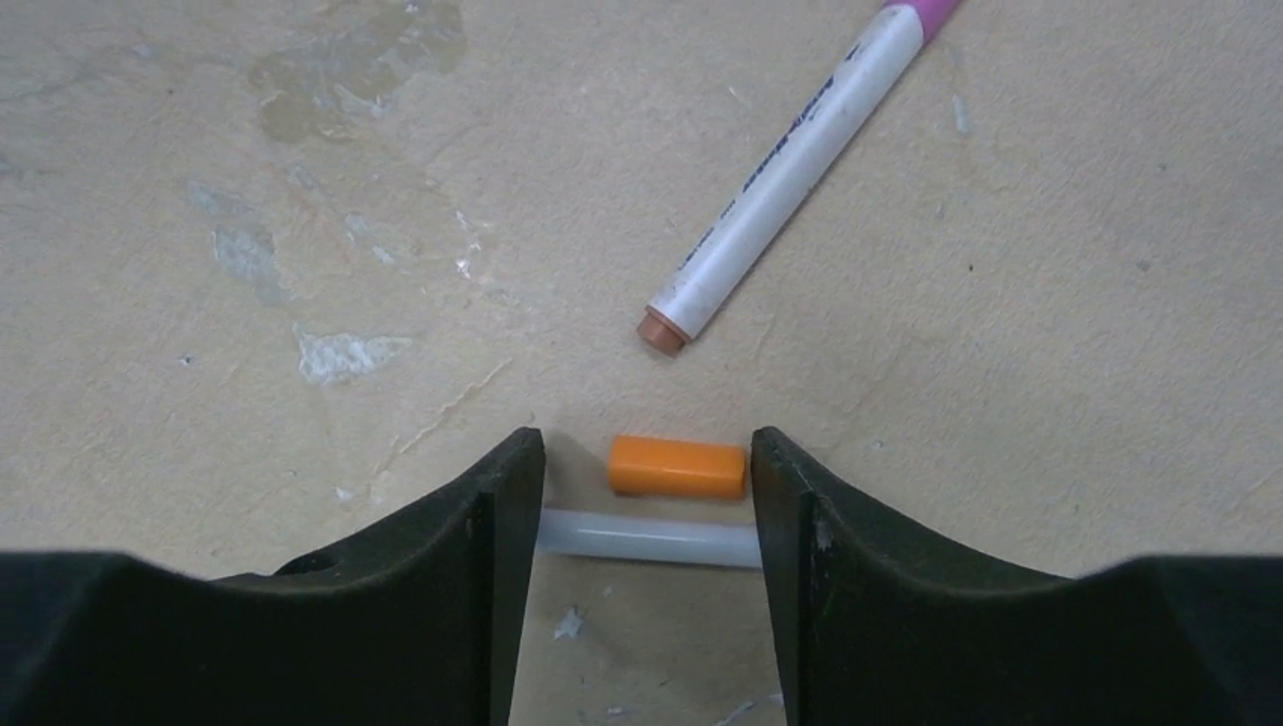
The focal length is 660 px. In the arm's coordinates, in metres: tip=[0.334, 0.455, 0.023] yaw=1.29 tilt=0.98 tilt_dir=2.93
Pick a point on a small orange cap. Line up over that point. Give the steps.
Small orange cap: pixel (678, 466)
Going straight down, the gripper lands at: (647, 441)
Gap right in the image ≈ 0.008 m
Gap up in the image ≈ -0.006 m
Image right, in the arm's axes = (cos(yaw), sin(yaw)) = (cos(1.29), sin(1.29)) = (0.277, 0.961)
Image up, in the arm's axes = (-sin(yaw), cos(yaw)) = (-0.961, 0.277)
Move = gap right × image right + gap up × image up = 0.008 × (0.277, 0.961) + (-0.006) × (-0.961, 0.277) = (0.008, 0.006) m
Goal = tip + move = (0.334, 0.455) + (0.008, 0.006) = (0.342, 0.461) m
Length of the move = √(0.008² + 0.006²) = 0.010 m
Lined up already (within 0.02 m)? 0.010 < 0.02, so yes
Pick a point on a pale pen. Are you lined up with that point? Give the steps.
Pale pen: pixel (651, 537)
Going straight down, the gripper lands at: (647, 441)
Gap right in the image ≈ 0.000 m
Gap up in the image ≈ -0.023 m
Image right, in the arm's axes = (cos(yaw), sin(yaw)) = (cos(1.29), sin(1.29)) = (0.277, 0.961)
Image up, in the arm's axes = (-sin(yaw), cos(yaw)) = (-0.961, 0.277)
Move = gap right × image right + gap up × image up = 0.000 × (0.277, 0.961) + (-0.023) × (-0.961, 0.277) = (0.022, -0.006) m
Goal = tip + move = (0.334, 0.455) + (0.022, -0.006) = (0.356, 0.449) m
Length of the move = √(0.022² + (-0.006)²) = 0.023 m
Lined up (within 0.02 m)? 0.023 ≥ 0.02, so no
